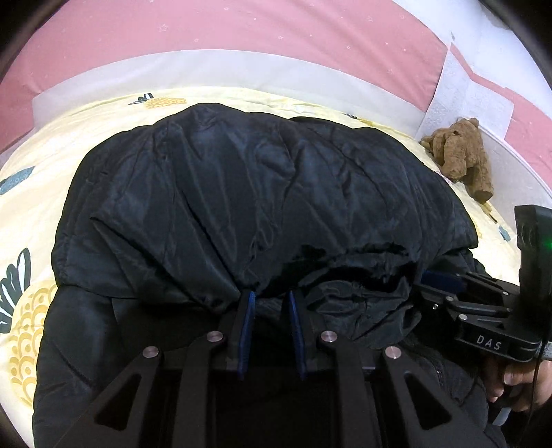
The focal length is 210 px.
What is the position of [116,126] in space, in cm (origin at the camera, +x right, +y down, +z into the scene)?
(-31.4, -23.0, 29.4)

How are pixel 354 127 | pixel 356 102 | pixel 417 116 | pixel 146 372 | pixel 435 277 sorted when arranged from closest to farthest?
1. pixel 146 372
2. pixel 435 277
3. pixel 354 127
4. pixel 356 102
5. pixel 417 116

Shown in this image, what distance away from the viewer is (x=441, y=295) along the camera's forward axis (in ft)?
0.407

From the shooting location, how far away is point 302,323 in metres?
0.083

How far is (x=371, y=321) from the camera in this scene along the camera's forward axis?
12.0 centimetres

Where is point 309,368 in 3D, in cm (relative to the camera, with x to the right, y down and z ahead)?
(1.2, 4.3, 6.1)

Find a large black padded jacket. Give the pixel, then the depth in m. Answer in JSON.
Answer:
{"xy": [248, 192], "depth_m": 0.116}

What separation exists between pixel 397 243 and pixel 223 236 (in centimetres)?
11.4

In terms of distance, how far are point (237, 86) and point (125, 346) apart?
27.87 inches

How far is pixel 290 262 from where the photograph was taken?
118 mm

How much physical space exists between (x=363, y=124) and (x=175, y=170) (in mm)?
769

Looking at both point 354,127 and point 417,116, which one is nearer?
point 354,127

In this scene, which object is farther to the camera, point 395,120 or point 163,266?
point 395,120

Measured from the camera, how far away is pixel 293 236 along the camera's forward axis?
0.117 metres

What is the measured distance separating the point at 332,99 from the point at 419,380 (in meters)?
0.834

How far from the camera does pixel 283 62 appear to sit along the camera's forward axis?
500mm

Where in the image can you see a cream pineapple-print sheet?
(31, 214)

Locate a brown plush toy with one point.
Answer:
(462, 155)

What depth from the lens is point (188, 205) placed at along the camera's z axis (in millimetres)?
114

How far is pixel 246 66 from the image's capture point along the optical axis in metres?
0.488
